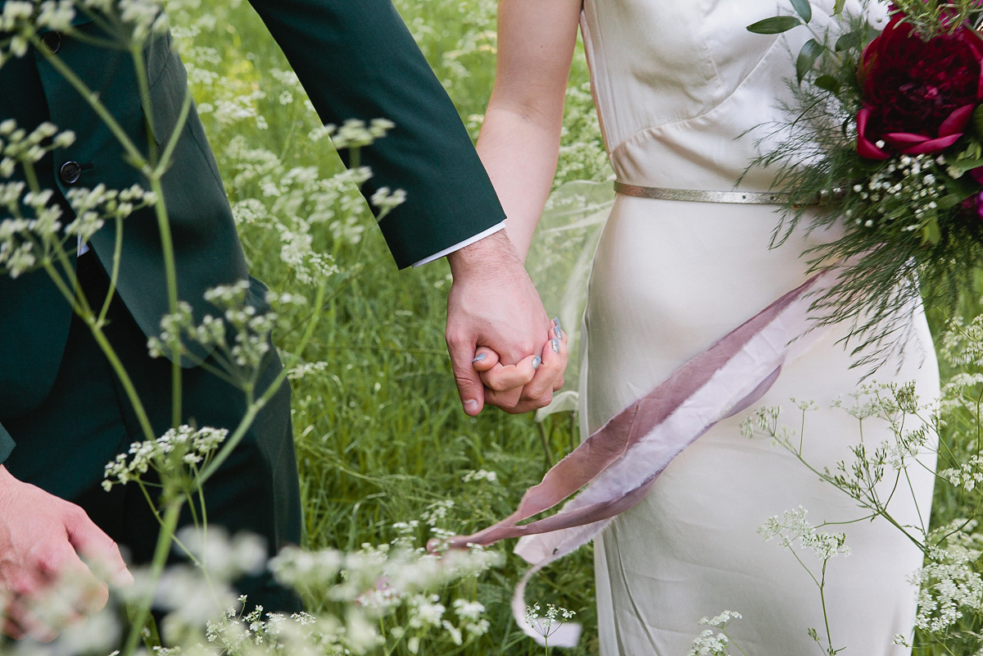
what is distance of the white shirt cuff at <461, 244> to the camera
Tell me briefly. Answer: It's about 42.1 in away.
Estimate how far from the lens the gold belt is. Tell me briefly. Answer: 42.8 in or so.
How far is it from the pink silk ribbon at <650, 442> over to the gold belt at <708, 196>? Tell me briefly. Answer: Best guess: 8.6 in.
